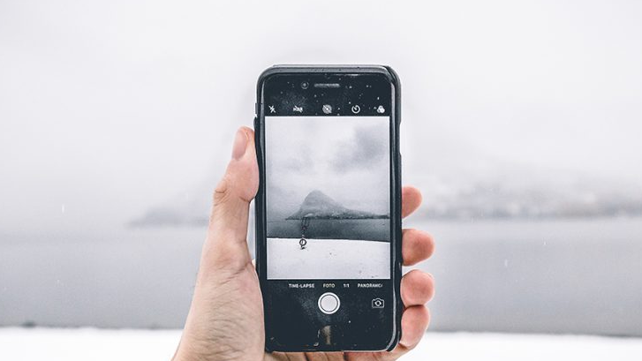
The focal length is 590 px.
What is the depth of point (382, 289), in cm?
29.0
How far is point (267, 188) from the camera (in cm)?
28.6
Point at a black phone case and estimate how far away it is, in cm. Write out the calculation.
Position in the image: (394, 184)
Edges: (313, 68), (365, 349)
Apparent size = sqrt((365 - 313)**2 + (349 - 68)**2) = 286 px
Real size ~ 14.1 cm
Distance = focal length * real size / apparent size = 590 * 14.1 / 286 = 29.1 cm
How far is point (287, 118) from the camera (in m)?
0.290
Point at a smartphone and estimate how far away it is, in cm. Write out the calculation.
Position in the image: (328, 206)
Edges: (328, 66), (331, 350)
Apparent size = sqrt((331 - 328)**2 + (350 - 66)**2) = 284 px
Real size ~ 14.0 cm
Distance = focal length * real size / apparent size = 590 * 14.0 / 284 = 29.1 cm
